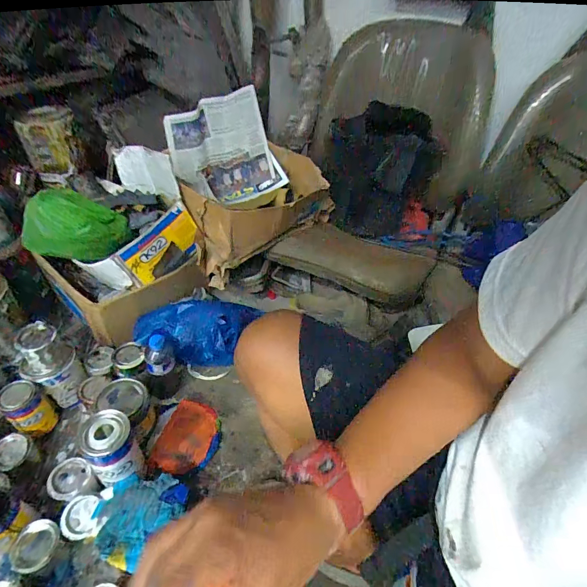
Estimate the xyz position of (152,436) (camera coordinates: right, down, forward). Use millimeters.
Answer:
(-315, 319, 812)

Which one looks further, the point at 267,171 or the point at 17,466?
the point at 267,171

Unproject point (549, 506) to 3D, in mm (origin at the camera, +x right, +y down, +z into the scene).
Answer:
(189, 157, 269)

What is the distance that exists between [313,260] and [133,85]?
0.842 m

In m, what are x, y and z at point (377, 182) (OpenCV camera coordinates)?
(0.211, -0.279, 0.914)

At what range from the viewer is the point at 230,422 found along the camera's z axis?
87.2 centimetres

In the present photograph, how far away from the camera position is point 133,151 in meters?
1.012

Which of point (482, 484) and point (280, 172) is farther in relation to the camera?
point (280, 172)

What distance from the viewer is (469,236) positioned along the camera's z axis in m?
1.128

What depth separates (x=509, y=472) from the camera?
1.037ft

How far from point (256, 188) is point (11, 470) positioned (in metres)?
0.837

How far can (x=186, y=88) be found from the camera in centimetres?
105.7

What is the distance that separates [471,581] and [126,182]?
116.0cm

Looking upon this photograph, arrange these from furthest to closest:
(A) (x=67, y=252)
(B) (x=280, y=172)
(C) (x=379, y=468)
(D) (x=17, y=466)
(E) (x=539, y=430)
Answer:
(B) (x=280, y=172) → (A) (x=67, y=252) → (D) (x=17, y=466) → (C) (x=379, y=468) → (E) (x=539, y=430)

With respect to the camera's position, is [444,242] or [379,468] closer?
[379,468]

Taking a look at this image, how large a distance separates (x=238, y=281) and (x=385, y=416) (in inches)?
30.79

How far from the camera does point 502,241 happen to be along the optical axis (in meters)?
1.085

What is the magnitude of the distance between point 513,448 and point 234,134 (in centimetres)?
102.7

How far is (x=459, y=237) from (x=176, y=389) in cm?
92.9

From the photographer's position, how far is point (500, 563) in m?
0.294

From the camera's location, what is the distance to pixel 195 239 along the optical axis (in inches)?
37.29

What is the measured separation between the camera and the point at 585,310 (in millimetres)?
239

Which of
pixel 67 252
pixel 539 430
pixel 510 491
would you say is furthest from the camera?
pixel 67 252
